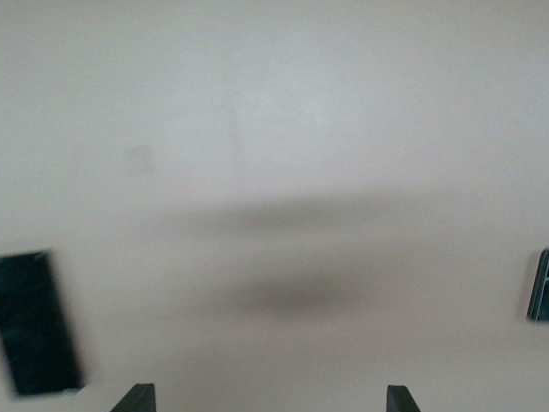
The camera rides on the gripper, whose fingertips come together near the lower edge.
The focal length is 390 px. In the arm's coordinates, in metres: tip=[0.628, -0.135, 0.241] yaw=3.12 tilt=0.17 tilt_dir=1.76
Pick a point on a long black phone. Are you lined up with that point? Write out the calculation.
Long black phone: pixel (31, 321)
Where the gripper would land: (277, 246)
Offset right in the image ~ -0.260 m
Offset up in the image ~ -0.071 m
Image right, in the arm's axes = (cos(yaw), sin(yaw)) = (cos(3.12), sin(3.12)) = (-1.000, 0.022)
Image up, in the arm's axes = (-sin(yaw), cos(yaw)) = (-0.022, -1.000)
Move = offset right * image right + offset up * image up = -0.260 * (-1.000, 0.022) + (-0.071) * (-0.022, -1.000) = (0.262, 0.065) m
Target = tip + move = (0.628, -0.135) + (0.262, 0.065) = (0.890, -0.070) m
Length of the move = sqrt(0.262**2 + 0.065**2) = 0.270 m
Lined up (within 0.02 m)? 0.270 >= 0.02, so no
